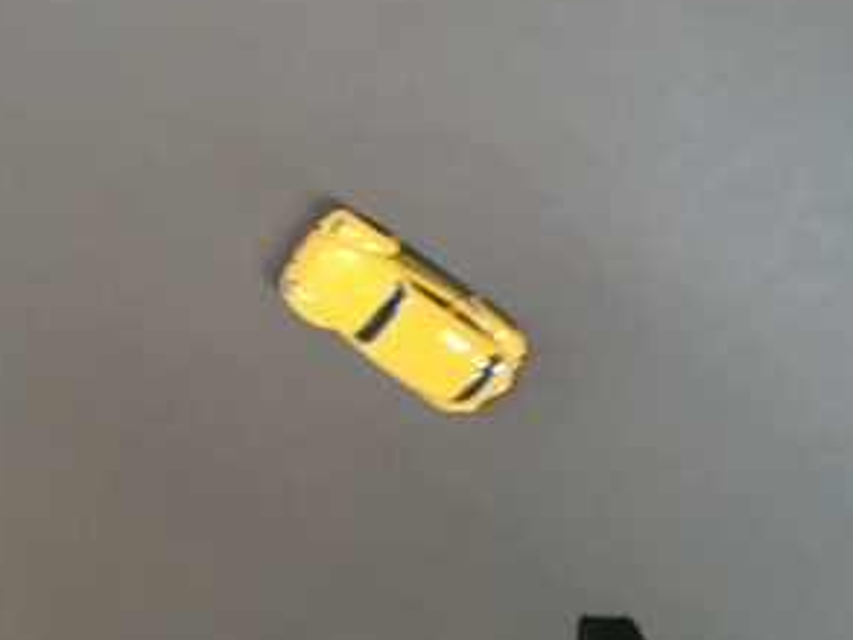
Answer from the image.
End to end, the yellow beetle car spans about 4 inches.
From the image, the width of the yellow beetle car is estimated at 2 inches.
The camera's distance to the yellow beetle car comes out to 18 inches.
